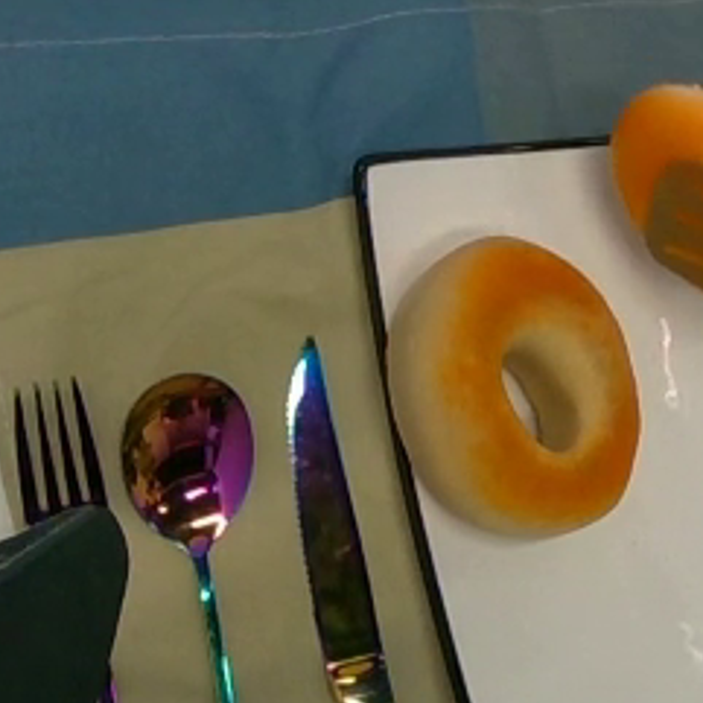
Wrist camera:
(1) Within the frame, could more equal-width items be lined up side by side to the right of the glazed donut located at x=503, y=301 than to its left?
Solution: No.
(2) Once the photo is flipped left to right, which side of the frame holds the glazed donut, right or left?
Solution: Left.
